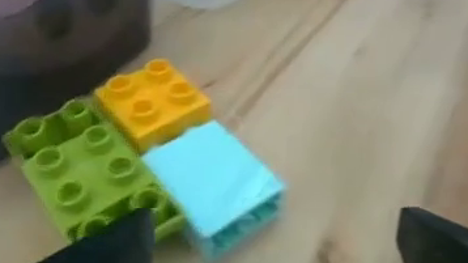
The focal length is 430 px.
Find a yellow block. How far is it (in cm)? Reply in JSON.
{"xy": [156, 105], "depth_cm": 15.1}
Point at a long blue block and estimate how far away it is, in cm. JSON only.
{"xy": [222, 185], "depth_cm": 13.6}
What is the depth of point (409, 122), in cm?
18.3
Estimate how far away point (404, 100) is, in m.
0.192
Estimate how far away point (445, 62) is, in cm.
21.4
